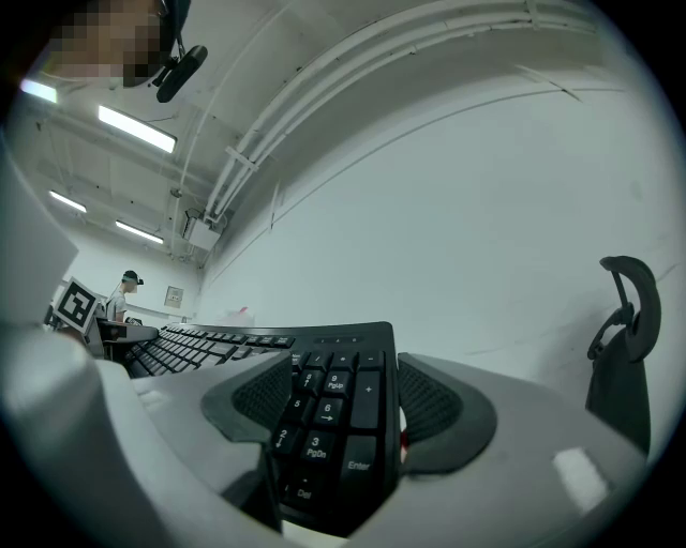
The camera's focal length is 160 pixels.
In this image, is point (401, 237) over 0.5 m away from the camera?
yes
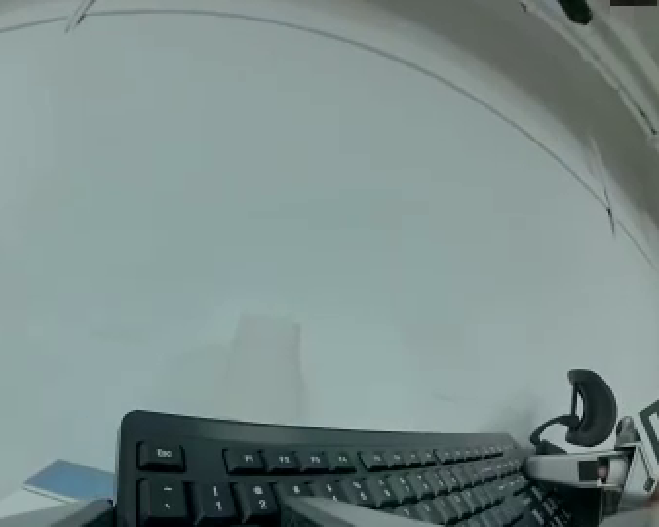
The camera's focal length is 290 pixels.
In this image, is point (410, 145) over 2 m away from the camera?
no
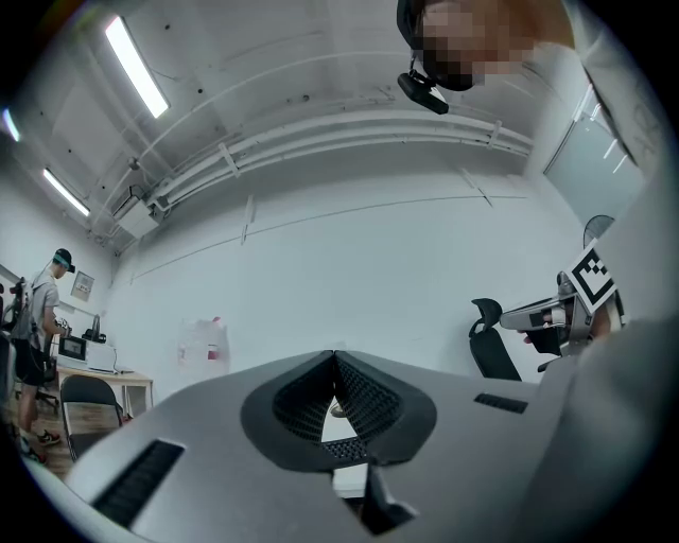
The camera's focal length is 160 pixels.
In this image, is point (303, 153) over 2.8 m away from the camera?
no
